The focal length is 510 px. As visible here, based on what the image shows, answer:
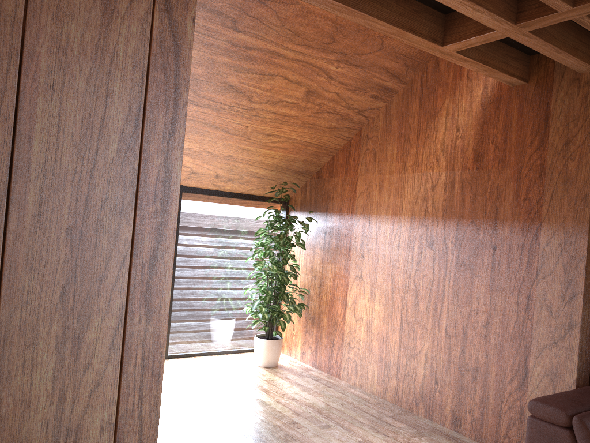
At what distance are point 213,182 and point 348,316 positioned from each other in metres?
1.70

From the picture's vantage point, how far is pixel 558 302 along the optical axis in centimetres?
293

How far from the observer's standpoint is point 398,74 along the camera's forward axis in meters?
3.90

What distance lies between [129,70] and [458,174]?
8.88 feet

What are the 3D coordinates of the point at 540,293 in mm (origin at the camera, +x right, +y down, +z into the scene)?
(1400, 407, 3021)

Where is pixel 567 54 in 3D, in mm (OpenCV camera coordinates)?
(1377, -886, 2666)

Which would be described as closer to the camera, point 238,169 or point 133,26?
point 133,26

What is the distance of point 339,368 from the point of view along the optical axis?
4429 millimetres

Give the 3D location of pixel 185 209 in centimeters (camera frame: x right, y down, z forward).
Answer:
(-107, -13, 464)

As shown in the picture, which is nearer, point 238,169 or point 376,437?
point 376,437

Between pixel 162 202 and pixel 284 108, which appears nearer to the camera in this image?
pixel 162 202

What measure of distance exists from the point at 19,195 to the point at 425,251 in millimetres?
3004

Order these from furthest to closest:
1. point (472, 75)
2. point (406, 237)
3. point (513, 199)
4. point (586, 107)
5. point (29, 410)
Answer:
point (406, 237) > point (472, 75) > point (513, 199) > point (586, 107) > point (29, 410)

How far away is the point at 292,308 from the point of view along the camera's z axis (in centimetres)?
446

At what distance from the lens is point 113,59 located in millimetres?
1309

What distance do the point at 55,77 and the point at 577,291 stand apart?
2769 millimetres

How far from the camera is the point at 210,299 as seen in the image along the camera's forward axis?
4.82 meters

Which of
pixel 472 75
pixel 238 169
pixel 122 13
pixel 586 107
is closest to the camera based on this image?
pixel 122 13

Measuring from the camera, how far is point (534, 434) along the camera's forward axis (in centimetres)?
241

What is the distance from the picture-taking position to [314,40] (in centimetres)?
340

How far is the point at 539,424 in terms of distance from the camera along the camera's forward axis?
7.86ft

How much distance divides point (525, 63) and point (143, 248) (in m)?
2.76

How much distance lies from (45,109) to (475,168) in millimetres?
2857
